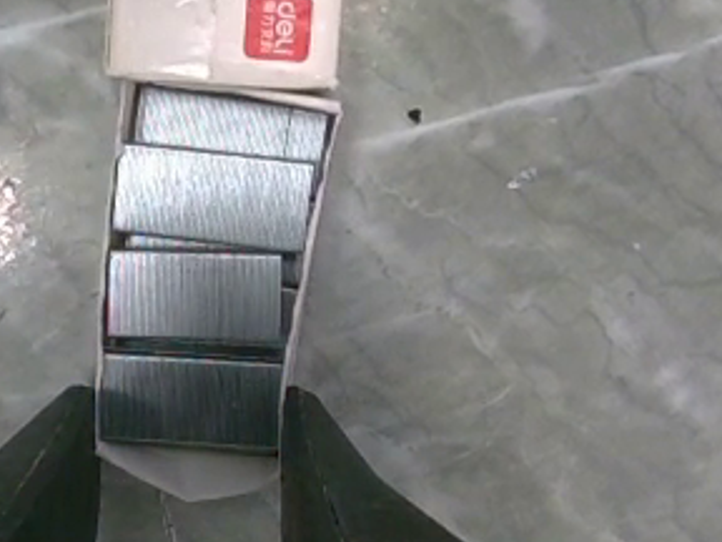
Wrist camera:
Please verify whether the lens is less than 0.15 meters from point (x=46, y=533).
Yes.
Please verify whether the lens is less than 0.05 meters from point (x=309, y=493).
No.
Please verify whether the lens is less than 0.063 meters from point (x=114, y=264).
No.
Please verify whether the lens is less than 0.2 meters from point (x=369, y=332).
Yes.
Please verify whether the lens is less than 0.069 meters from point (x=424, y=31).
No.
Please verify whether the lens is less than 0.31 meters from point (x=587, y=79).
Yes.
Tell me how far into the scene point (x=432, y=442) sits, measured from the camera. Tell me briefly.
From where the picture was taken, point (x=432, y=442) is about 0.155 meters away.
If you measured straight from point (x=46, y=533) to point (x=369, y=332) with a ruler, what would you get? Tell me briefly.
The real-world distance between point (x=46, y=533) and point (x=369, y=332) is approximately 0.068 meters.
